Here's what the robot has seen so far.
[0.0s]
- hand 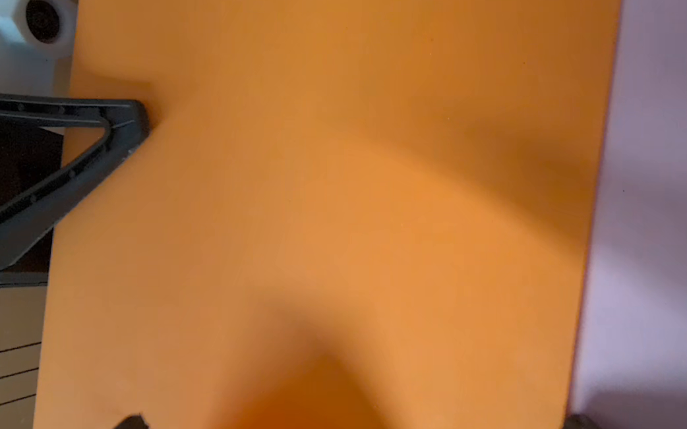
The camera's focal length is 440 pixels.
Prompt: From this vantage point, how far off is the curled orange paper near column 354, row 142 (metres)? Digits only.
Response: 0.139

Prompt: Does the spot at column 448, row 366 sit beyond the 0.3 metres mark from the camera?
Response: no

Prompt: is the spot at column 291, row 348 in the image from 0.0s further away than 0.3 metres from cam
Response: no

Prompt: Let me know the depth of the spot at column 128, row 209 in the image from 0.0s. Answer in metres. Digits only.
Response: 0.179

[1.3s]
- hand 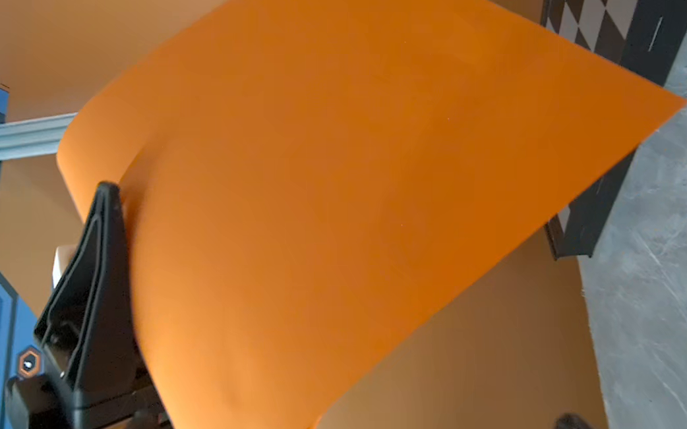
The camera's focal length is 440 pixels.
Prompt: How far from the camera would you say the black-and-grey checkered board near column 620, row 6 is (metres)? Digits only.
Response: 0.277

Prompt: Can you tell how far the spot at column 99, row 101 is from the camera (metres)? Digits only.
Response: 0.230

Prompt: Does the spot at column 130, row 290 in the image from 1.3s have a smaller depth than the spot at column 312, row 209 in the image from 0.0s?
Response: no

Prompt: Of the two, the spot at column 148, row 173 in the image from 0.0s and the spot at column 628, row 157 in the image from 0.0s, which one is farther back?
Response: spot at column 148, row 173 in the image from 0.0s

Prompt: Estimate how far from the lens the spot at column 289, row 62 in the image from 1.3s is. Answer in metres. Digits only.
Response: 0.198

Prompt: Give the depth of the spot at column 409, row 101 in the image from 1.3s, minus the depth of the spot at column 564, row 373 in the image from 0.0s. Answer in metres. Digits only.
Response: 0.071

